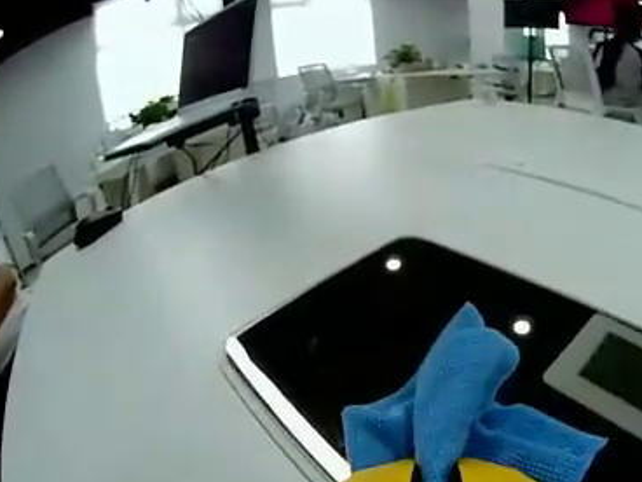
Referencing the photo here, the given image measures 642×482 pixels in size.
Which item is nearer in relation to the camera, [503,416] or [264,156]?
[503,416]

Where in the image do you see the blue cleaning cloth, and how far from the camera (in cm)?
(468, 409), 10.2 cm

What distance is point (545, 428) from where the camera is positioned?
92 mm

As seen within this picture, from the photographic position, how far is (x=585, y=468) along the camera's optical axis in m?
0.076

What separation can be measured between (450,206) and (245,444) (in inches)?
10.20

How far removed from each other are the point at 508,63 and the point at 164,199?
4286 millimetres

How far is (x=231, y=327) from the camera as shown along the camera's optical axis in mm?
228

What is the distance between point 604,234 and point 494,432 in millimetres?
225

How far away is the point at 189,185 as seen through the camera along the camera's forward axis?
63.1cm

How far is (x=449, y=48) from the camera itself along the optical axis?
5454mm

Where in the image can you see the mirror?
[360,334]

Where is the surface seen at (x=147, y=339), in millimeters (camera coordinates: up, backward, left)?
(-64, -241, 130)

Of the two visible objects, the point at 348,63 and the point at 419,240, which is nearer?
the point at 419,240

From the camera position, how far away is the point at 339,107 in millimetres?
4157

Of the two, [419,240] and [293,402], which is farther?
[419,240]

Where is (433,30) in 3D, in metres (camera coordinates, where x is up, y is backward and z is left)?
(3.593, -5.254, -1.593)

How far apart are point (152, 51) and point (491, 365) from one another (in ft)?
15.753

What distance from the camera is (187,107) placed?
35.11 inches

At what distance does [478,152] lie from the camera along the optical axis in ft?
1.524
